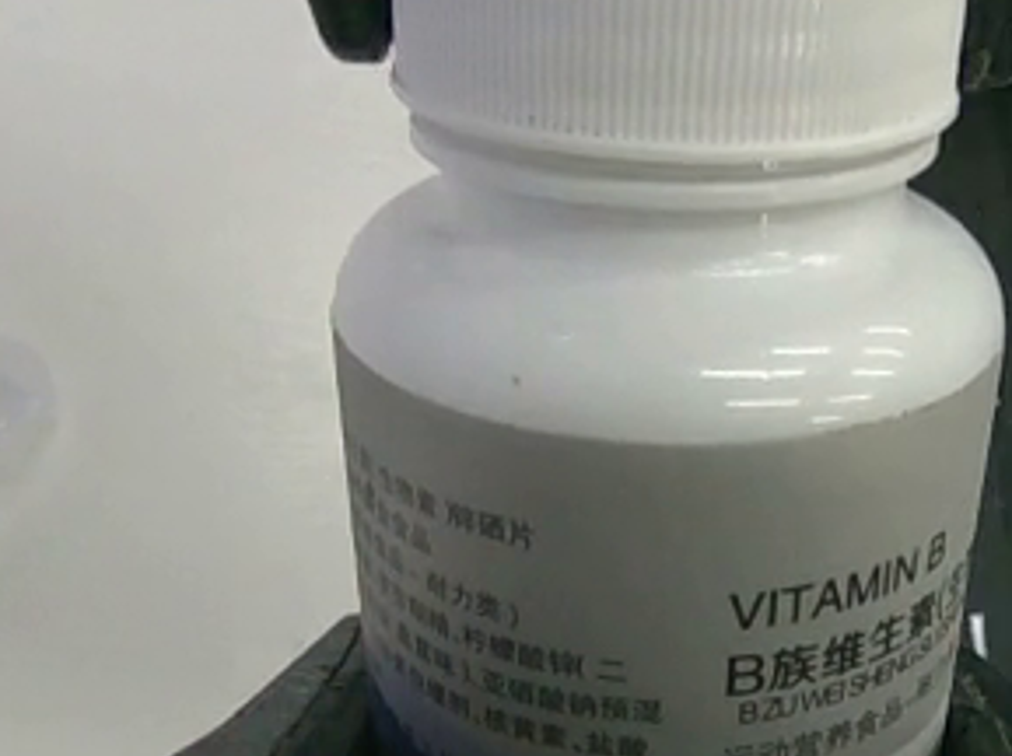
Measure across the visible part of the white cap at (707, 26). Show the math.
True size: about 3.6 cm
Edges: (398, 18), (961, 33)
Size in the image = sqrt((961 - 398)^2 + (33 - 18)^2) = 563 px
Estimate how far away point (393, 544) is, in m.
0.098
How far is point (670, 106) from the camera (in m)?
0.080
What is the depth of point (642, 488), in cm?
8.6
